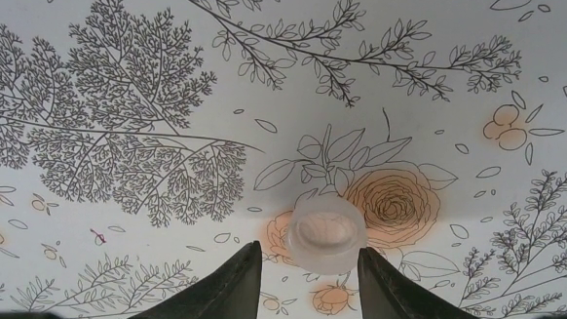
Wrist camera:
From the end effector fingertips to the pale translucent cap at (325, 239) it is 18 millimetres.
